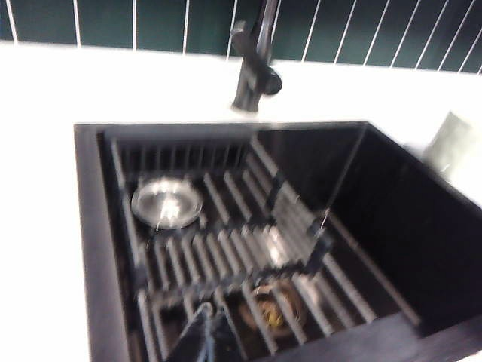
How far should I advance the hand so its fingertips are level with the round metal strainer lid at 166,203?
Around 29.3 cm.

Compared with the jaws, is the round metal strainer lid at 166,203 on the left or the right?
Left.

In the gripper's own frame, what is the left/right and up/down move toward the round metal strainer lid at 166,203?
Left 9.4 cm, down 15.0 cm.

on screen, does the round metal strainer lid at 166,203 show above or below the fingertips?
Above.

